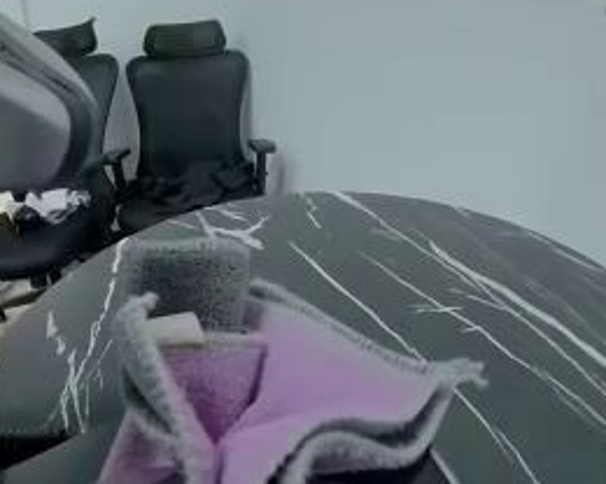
What distance is the spot at pixel [490, 357] from the camera at? A rough figure will do.
11 inches
Work out how much farther the spot at pixel [383, 171] lies from the camera than the spot at pixel [427, 336] does. A rough figure will do.
25 inches
The spot at pixel [213, 10] is how far from the camera? A rough figure will do.
58 inches
Estimate the distance from the camera to the spot at pixel [33, 203]. A rough figure will do.
41 inches
Between the spot at pixel [213, 10] and the spot at pixel [427, 336], how far is it? A rough figure will do.
67 inches
Range to the spot at pixel [1, 212]? A rough figure will do.
42 inches
If you stretched a string from the spot at pixel [1, 212] straight to the spot at pixel [383, 171], how long would it be? A rough figure will do.
54 inches
Need depth of the spot at pixel [31, 126] from the camera. A rough figure will do.
2 inches
